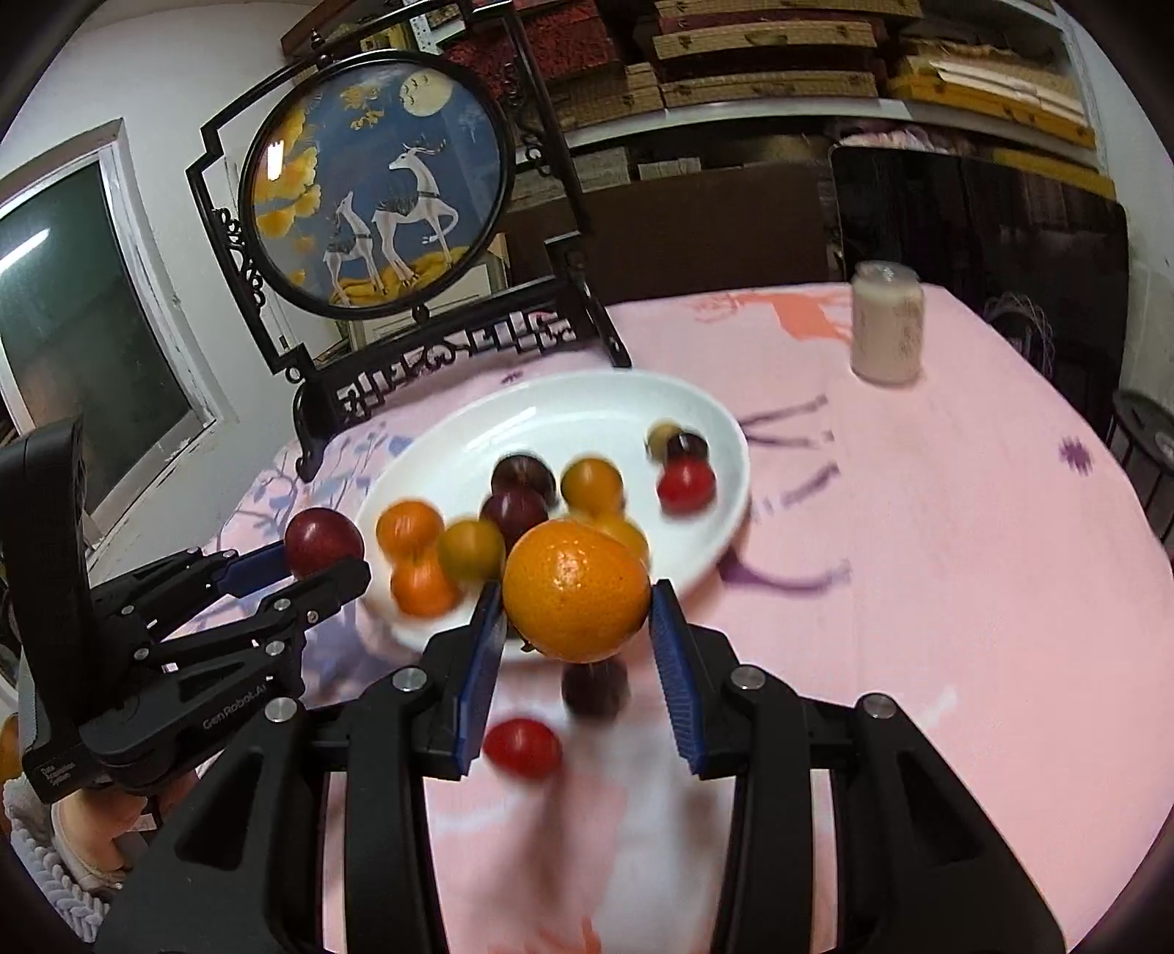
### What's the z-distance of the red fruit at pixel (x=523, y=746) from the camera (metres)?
approximately 0.150 m

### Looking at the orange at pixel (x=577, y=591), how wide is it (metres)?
approximately 0.039 m

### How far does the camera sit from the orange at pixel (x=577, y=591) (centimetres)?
approximately 10.6 cm

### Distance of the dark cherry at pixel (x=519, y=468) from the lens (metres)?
approximately 0.264 m

